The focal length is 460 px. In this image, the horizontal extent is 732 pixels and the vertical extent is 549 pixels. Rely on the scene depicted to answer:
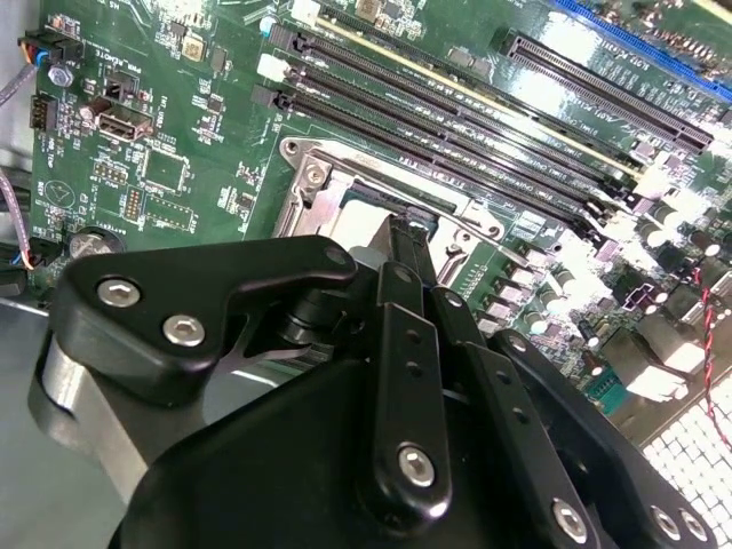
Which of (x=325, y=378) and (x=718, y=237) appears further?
(x=718, y=237)

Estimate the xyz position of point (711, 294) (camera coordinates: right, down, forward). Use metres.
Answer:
(0.157, 0.011, 0.202)

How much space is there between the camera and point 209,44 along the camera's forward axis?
16.1 centimetres

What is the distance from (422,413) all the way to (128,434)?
1.78 inches

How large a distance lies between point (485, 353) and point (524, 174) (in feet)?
0.35

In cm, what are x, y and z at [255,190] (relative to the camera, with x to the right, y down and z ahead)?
(-4.6, -3.4, 19.0)

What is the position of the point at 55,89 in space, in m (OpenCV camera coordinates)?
(-0.116, -0.068, 0.168)

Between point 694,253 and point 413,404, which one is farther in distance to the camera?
point 694,253

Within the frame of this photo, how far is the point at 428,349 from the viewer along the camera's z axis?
0.306 feet

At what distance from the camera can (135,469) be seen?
0.07 meters

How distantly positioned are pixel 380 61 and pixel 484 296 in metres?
0.12

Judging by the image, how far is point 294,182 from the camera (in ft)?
0.60

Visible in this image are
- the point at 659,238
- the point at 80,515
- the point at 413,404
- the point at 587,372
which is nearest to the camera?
the point at 413,404

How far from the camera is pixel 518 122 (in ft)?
0.57

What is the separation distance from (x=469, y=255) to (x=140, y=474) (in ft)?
0.54

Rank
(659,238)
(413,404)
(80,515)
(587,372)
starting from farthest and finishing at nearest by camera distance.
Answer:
(587,372) → (659,238) → (80,515) → (413,404)

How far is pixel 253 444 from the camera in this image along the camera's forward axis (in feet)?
0.21

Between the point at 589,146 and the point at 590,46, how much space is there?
0.04 meters

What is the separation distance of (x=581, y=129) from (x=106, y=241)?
0.20m

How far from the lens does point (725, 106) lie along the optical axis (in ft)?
0.57

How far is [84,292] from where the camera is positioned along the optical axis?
70 mm

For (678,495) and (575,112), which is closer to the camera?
(678,495)

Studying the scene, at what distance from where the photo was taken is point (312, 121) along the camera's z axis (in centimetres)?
17.5
